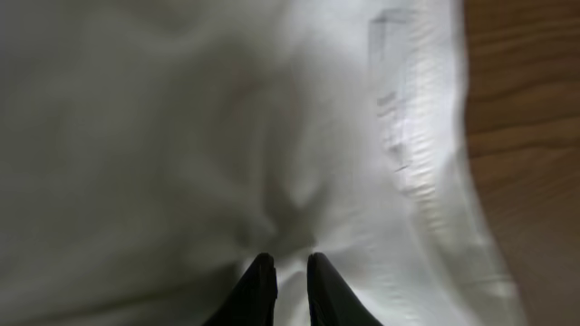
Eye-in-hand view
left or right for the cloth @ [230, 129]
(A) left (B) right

A

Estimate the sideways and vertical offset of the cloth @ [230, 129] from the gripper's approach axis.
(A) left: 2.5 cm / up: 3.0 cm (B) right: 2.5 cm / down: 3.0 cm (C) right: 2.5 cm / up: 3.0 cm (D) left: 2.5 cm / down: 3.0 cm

A

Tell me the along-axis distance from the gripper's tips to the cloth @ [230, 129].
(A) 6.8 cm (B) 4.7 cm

B

